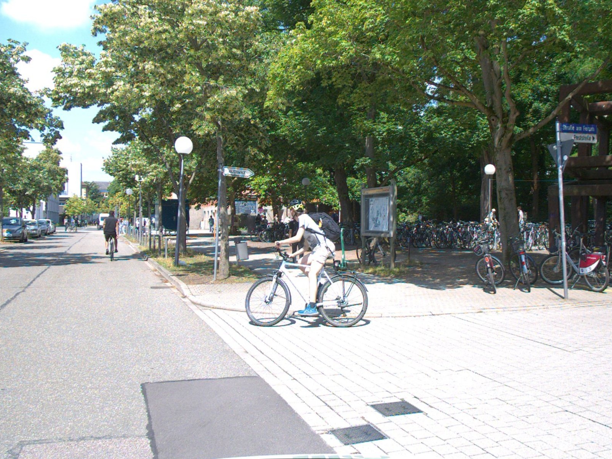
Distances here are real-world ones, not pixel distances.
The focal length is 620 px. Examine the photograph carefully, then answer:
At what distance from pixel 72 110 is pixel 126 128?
3923 mm

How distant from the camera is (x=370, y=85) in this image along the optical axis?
607 inches

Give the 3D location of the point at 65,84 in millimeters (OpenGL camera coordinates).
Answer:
(-8213, 4713, -21127)

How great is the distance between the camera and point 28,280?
1572 cm

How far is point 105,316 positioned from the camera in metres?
9.85

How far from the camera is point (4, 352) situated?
23.4ft

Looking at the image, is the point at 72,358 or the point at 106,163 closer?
the point at 72,358

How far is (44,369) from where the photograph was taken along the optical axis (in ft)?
21.1

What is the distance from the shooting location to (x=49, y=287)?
14.0 metres

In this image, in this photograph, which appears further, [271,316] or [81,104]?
[81,104]

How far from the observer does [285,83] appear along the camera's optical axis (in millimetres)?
12731

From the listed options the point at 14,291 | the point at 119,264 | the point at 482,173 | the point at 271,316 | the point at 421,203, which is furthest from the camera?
the point at 421,203

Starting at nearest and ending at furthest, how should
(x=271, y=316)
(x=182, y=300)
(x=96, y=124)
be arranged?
(x=271, y=316) < (x=182, y=300) < (x=96, y=124)

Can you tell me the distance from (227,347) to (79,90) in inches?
605

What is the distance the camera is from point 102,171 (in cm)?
4875

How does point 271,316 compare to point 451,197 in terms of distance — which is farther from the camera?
point 451,197

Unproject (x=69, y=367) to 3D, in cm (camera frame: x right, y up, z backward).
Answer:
(-244, -136, -638)

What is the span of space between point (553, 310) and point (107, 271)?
13565 millimetres

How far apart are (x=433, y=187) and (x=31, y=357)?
156 ft

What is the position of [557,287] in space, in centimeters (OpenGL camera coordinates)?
(481, -106, -1180)

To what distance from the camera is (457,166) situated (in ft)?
158

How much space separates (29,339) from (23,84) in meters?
13.4

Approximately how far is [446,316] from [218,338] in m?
3.39
